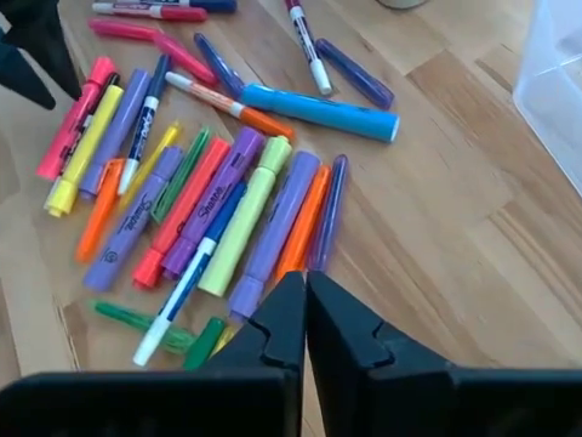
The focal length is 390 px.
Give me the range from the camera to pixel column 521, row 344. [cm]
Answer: about 22.1 cm
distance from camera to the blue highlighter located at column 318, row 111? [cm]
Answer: about 28.4 cm
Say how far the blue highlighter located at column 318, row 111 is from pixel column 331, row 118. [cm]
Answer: about 1.1 cm
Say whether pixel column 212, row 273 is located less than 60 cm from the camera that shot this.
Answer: yes
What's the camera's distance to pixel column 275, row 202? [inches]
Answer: about 10.4 in
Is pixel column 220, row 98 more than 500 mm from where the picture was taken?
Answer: no
